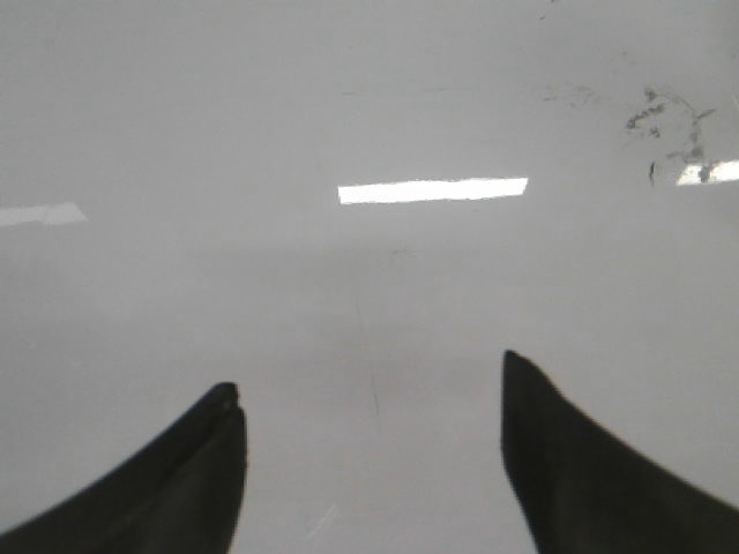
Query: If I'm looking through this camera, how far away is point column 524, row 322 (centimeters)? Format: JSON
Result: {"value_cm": 35.9}
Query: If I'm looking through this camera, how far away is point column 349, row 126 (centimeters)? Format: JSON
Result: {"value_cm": 35.5}
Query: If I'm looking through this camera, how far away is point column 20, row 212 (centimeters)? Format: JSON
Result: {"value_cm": 36.9}
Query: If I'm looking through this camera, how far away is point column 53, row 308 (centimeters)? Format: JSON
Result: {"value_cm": 37.3}
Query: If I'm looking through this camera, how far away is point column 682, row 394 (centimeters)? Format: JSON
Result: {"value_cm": 35.9}
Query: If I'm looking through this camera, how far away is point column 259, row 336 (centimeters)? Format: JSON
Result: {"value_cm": 36.7}
